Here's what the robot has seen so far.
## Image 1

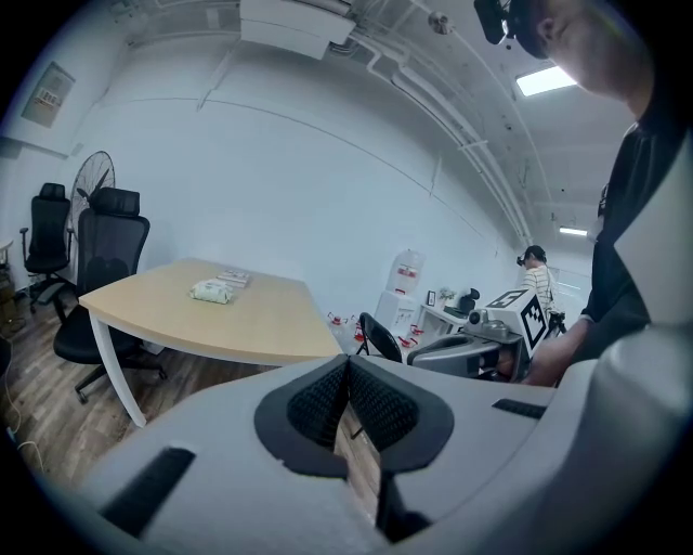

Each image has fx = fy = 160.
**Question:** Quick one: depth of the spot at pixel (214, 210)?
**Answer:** Estimated at 1.06 meters.

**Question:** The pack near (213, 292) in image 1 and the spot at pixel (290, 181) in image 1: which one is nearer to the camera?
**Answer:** The pack near (213, 292) in image 1, it seems.

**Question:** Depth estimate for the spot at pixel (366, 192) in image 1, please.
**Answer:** Looks like 1.50 meters.

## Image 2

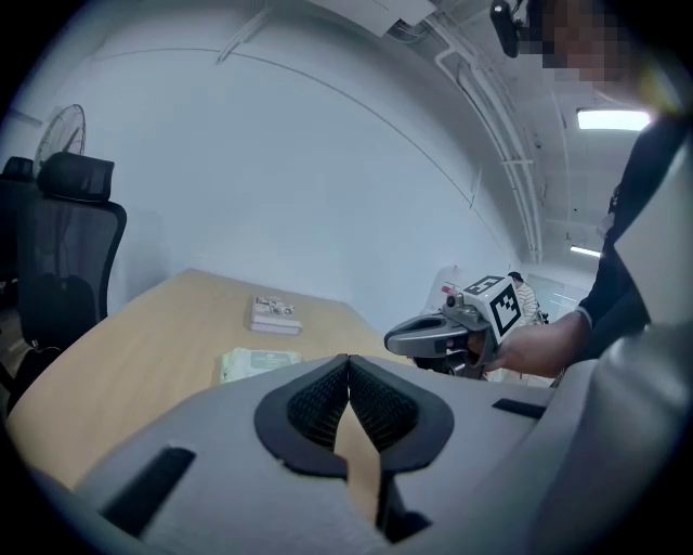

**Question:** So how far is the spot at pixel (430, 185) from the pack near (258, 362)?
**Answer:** Looks like 1.66 meters.

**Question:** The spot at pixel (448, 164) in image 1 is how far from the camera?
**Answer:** 1.87 meters.

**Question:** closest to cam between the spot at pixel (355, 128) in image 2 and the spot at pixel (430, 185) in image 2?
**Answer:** The spot at pixel (355, 128) in image 2, by the look of it.

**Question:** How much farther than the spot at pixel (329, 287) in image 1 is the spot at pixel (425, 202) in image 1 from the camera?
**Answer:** Depth difference is 0.25 meters.

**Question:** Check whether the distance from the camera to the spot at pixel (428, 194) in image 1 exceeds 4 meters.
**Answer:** no

